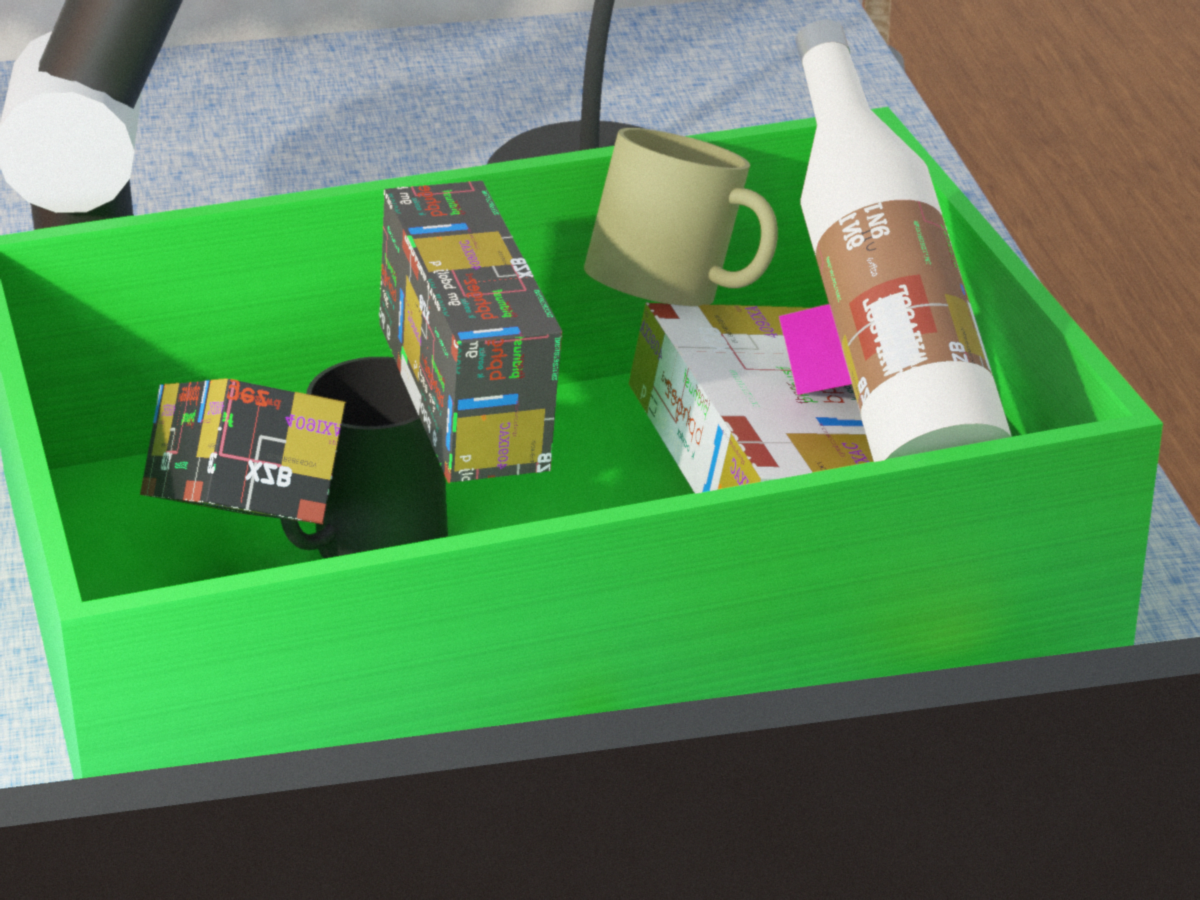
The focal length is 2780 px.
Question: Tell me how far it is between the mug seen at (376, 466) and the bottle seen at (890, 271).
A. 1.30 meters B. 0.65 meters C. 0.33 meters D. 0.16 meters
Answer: C.

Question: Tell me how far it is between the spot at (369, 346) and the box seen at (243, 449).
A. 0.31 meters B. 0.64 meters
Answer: A.

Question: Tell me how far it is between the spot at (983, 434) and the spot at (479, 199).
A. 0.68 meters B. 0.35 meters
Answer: B.

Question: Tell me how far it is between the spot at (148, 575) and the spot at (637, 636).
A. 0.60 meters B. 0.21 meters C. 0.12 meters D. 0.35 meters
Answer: D.

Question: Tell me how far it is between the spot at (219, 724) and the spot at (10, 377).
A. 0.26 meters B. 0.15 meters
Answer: A.

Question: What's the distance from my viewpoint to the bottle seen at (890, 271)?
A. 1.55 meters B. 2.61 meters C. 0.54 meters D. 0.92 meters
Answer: A.

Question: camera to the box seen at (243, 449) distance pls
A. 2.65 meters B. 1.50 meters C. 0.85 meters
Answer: B.

